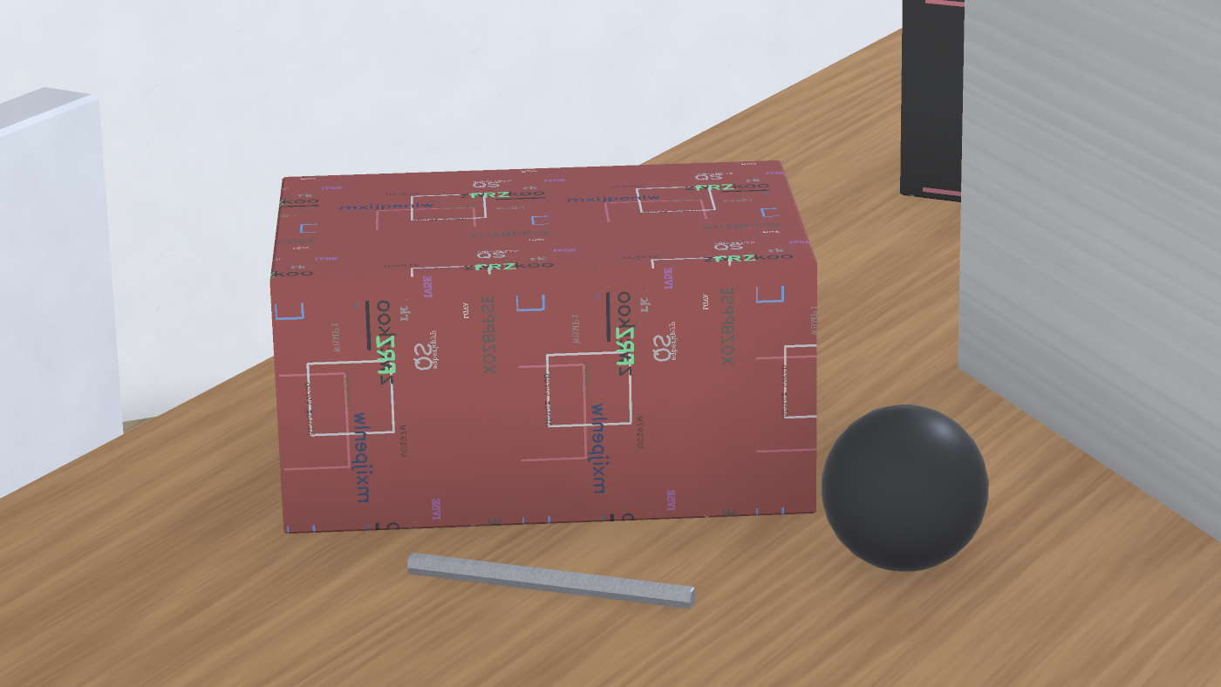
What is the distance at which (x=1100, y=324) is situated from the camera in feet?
2.803

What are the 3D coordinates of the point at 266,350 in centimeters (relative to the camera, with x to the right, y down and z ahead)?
(-34.8, 0.7, 339.0)

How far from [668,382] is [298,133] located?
2.539 m

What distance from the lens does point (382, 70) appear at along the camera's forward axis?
334.4 cm

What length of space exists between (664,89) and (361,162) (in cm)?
33.3

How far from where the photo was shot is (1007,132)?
885 millimetres

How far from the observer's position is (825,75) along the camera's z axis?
122.0 centimetres

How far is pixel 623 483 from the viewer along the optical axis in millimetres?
830

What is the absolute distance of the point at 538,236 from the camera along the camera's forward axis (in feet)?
2.734

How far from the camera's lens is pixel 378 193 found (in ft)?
2.854

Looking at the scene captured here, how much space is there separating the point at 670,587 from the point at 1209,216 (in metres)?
0.156

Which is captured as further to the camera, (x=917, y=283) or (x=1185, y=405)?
(x=917, y=283)

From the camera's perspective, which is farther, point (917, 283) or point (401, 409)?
point (917, 283)

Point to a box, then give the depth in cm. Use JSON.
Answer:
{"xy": [543, 347], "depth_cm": 81.7}

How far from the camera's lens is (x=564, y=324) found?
81.5cm

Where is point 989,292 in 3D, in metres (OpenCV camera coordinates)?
(0.103, -0.014, 0.908)

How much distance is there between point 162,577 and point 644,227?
0.484 ft

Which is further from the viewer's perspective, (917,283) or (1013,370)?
(917,283)
